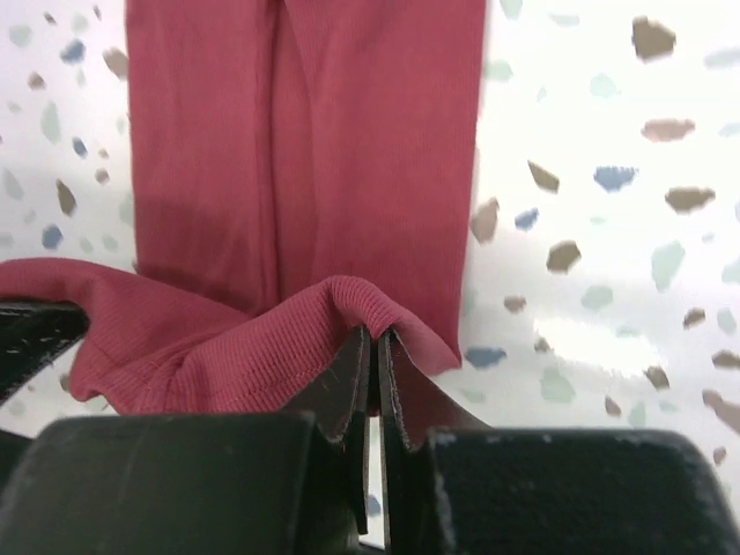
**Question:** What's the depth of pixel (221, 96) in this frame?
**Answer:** 22.8cm

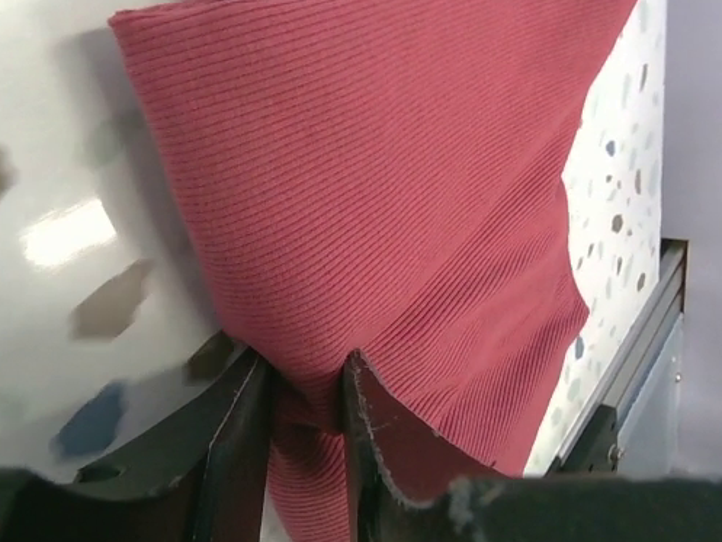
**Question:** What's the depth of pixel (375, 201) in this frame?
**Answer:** 14.2cm

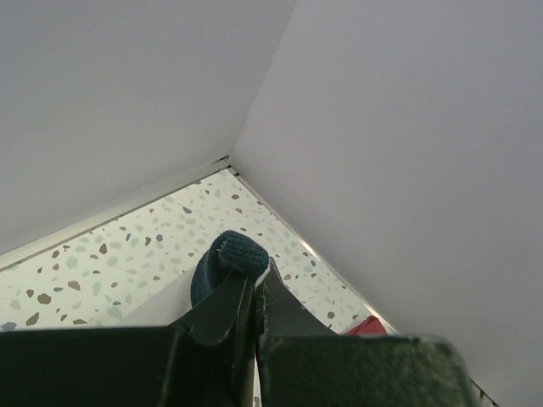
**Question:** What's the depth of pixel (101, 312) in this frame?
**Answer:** 49.3cm

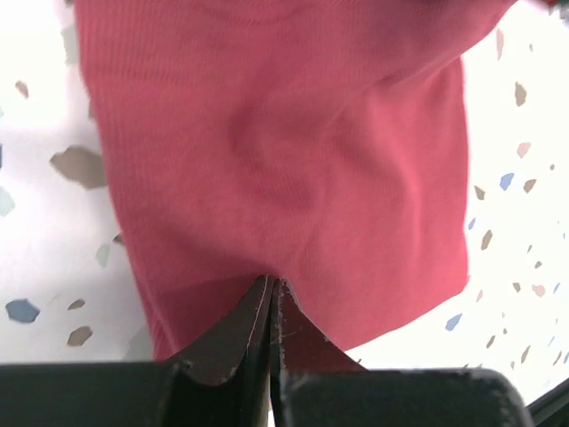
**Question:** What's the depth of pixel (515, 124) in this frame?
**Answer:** 25.7cm

